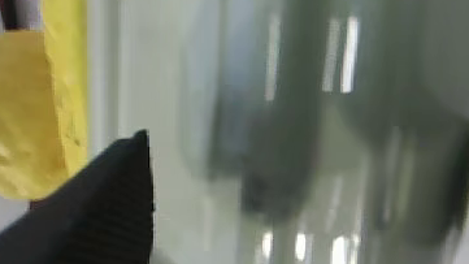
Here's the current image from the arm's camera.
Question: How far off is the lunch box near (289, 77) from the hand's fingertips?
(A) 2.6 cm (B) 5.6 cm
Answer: A

